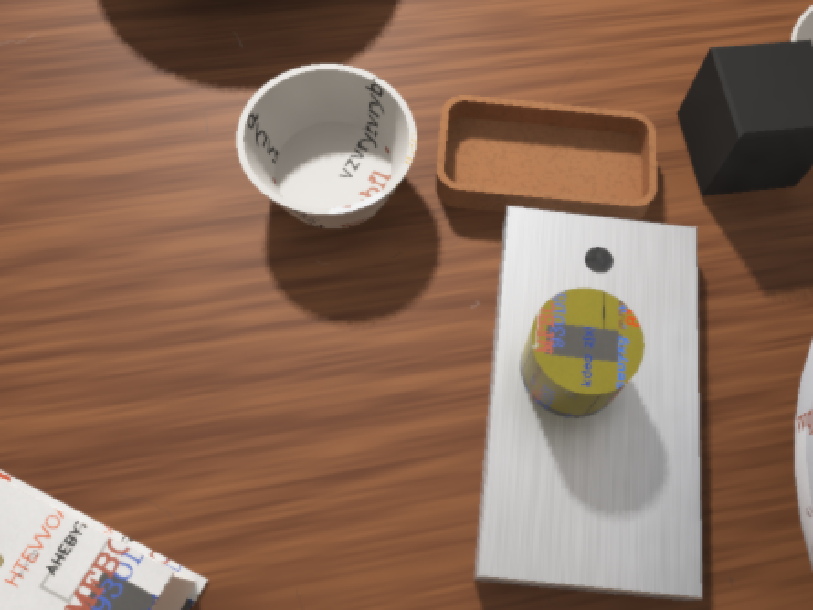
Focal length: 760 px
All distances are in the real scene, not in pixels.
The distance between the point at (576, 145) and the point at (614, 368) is 4 inches.
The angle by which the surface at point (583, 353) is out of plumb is 90 degrees.
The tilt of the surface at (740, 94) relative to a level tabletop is 1 degree.
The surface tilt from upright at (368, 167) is 90 degrees.
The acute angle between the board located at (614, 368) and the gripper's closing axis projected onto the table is 85 degrees.
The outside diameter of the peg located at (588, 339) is 1 inch.
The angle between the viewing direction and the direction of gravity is 24 degrees.
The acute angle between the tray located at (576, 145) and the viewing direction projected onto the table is 83 degrees.
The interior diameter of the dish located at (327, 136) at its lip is 2 inches.
